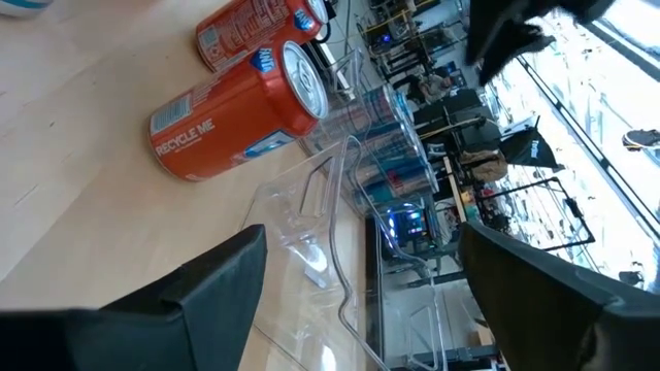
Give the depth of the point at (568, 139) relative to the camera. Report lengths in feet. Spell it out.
Thirteen feet.
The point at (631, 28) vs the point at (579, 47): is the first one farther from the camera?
No.
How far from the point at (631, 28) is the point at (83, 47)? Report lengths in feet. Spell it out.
Sixteen feet.
